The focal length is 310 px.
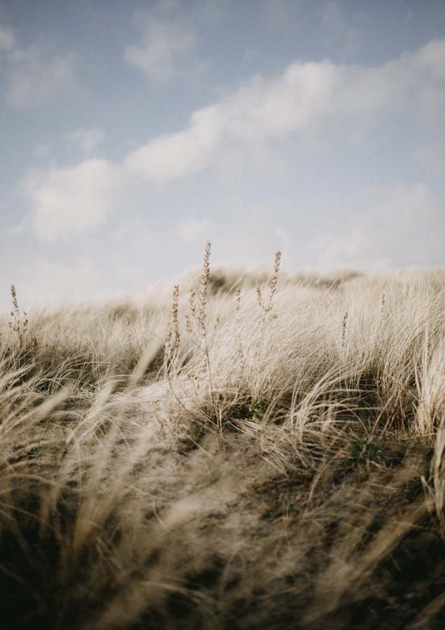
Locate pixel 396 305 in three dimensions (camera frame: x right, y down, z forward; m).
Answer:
(2.04, -0.11, 3.67)

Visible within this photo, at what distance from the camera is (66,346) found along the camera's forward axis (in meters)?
3.57

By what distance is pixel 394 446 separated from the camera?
1751 millimetres

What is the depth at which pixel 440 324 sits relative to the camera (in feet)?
9.72

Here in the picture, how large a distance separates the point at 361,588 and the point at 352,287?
23.3 feet

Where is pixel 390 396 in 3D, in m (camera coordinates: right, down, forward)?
(1.17, 0.57, 2.19)

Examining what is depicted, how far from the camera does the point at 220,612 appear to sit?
1.00m

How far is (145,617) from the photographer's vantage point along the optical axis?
98 centimetres

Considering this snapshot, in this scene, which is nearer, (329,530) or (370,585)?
(370,585)

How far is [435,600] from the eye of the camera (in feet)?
3.33

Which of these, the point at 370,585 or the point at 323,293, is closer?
the point at 370,585

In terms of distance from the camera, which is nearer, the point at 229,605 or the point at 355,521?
the point at 229,605

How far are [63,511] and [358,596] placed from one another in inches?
48.3

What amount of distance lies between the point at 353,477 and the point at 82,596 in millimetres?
1242

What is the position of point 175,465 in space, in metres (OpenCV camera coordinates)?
(-0.26, 0.83, 1.72)

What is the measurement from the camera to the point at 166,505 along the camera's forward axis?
1446 mm

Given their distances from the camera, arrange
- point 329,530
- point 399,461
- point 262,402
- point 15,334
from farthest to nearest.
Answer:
point 15,334 → point 262,402 → point 399,461 → point 329,530

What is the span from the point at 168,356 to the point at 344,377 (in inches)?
48.7

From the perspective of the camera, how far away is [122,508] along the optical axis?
1.42m

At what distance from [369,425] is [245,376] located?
81cm

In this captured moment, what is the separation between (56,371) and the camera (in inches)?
119

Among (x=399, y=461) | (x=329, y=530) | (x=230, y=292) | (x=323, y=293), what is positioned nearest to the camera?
(x=329, y=530)

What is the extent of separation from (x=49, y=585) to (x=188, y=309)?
498cm
